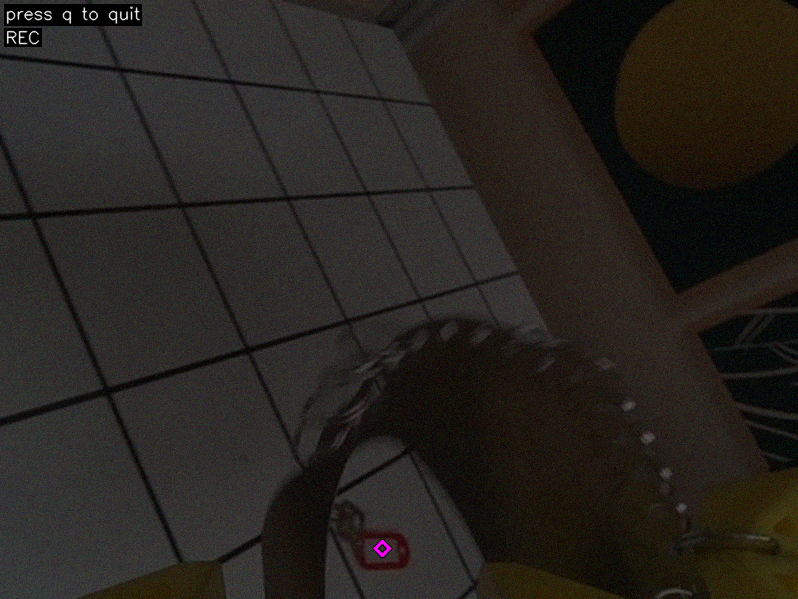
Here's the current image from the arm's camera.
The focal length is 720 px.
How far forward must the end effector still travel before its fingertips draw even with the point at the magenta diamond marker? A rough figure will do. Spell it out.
Two hundred seventy millimetres
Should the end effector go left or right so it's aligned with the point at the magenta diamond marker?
Right
